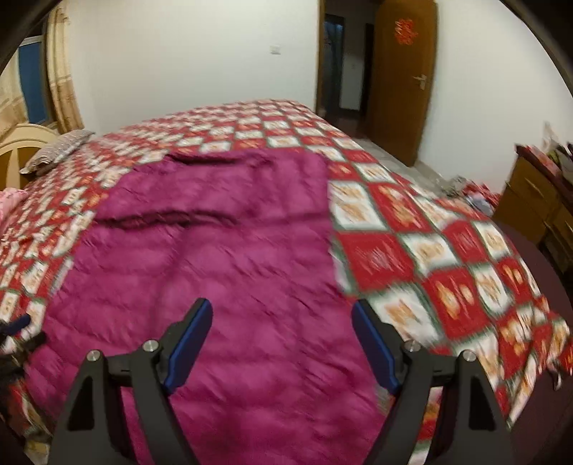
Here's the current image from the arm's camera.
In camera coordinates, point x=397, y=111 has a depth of 1.8 m.
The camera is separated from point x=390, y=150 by 2.1 m.
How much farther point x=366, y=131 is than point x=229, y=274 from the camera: 2.2 m.
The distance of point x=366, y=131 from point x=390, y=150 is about 0.5 m.
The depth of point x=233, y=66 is 1.5 m.
